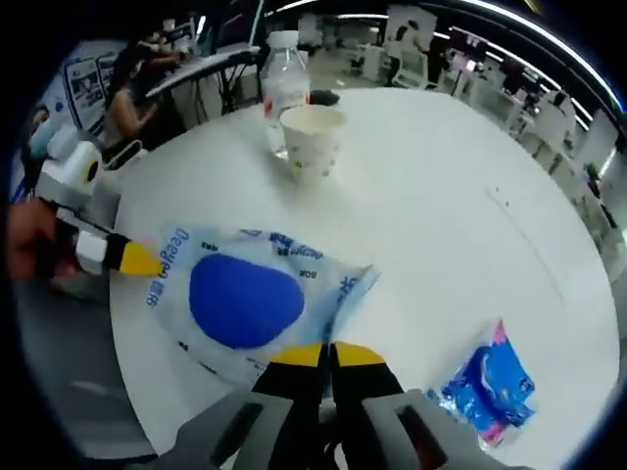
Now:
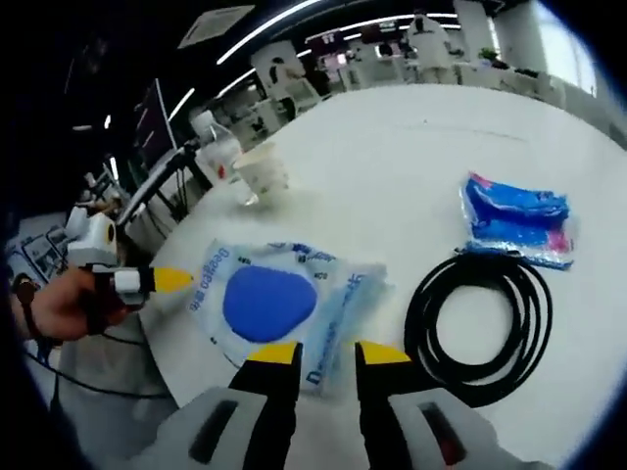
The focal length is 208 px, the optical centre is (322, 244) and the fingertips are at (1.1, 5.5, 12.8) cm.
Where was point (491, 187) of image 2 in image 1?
[500, 343]
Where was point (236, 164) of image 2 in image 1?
[286, 116]
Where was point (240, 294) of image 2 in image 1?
[209, 288]
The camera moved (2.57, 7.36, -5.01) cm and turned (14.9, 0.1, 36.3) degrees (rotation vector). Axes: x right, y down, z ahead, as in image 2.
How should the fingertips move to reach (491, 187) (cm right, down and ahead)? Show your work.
Same point in image 1: (500, 343)
Lens distortion: too large to triangulate
Estimated depth ≈ 17.6 cm
Right of the camera ≈ 19.7 cm
Down from the camera ≈ -6.7 cm
From the fingertips = (right, down, depth) - fingertips = (19.7, -6.7, 17.6) - (1.1, 5.5, 12.8) = (18.6, -12.2, 4.8) cm
Between the fingers? no
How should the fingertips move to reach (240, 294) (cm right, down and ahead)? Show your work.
Same point in image 1: (209, 288)
Lens distortion: too large to triangulate
Estimated depth ≈ 19.6 cm
Right of the camera ≈ -8.4 cm
Down from the camera ≈ 5.1 cm
From the fingertips = (right, down, depth) - fingertips = (-8.4, 5.1, 19.6) - (1.1, 5.5, 12.8) = (-9.5, -0.4, 6.8) cm
Between the fingers? no
